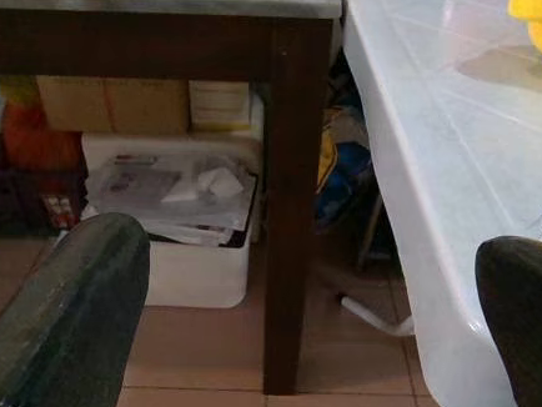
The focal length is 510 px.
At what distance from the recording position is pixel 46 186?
3.912 feet

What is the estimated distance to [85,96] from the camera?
41.47 inches

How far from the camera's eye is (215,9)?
49.6cm

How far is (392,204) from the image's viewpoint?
0.858ft

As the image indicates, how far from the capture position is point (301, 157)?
2.055 feet

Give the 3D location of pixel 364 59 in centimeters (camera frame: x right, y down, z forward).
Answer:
(7.1, -10.9, 38.6)

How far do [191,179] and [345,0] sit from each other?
22.17 inches

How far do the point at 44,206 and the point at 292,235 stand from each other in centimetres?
77.4

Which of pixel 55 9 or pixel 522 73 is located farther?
pixel 55 9

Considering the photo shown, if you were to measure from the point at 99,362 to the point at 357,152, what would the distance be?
0.83m

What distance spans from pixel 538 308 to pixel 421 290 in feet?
0.42

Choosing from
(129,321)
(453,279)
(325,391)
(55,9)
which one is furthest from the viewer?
(325,391)

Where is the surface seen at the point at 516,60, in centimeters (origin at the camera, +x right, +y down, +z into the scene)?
(17.9, -10.4, 36.6)

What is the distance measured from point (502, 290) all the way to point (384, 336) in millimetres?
996

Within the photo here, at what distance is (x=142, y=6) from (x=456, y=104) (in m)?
0.33

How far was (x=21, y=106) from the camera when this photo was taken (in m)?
1.13

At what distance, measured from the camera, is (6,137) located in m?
1.16

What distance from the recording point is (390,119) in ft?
0.95

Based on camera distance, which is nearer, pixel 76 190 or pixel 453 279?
pixel 453 279

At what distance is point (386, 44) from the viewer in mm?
390

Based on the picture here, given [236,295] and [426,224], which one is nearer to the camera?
[426,224]

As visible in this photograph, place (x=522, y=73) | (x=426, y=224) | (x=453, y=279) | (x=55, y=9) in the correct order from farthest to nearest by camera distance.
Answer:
1. (x=55, y=9)
2. (x=522, y=73)
3. (x=426, y=224)
4. (x=453, y=279)

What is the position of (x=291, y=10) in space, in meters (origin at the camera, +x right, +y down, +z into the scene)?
(0.021, -0.188, 0.497)
